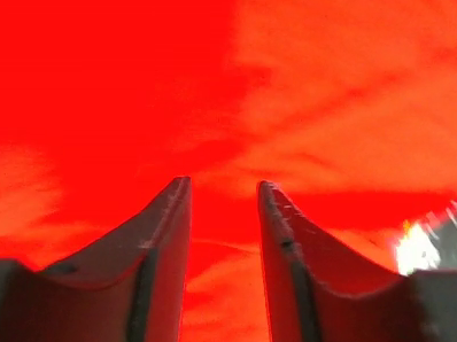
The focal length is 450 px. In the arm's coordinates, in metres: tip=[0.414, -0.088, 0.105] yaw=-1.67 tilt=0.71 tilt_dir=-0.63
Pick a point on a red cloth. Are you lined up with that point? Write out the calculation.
Red cloth: pixel (355, 30)
Spot straight below the gripper: (155, 126)
Offset right in the image ~ 0.120 m
Offset up in the image ~ 0.048 m
Image right, in the arm's axes = (cos(yaw), sin(yaw)) = (cos(-1.67), sin(-1.67)) = (-0.099, -0.995)
Image up, in the arm's axes = (-sin(yaw), cos(yaw)) = (0.995, -0.099)
Move = offset right * image right + offset up * image up = 0.120 * (-0.099, -0.995) + 0.048 * (0.995, -0.099) = (0.036, -0.124) m
New position = tip + move = (0.414, -0.088) + (0.036, -0.124) = (0.450, -0.212) m
Distance to move = sqrt(0.036**2 + (-0.124)**2) = 0.129 m
Lined up (within 0.02 m)? 0.129 >= 0.02, so no
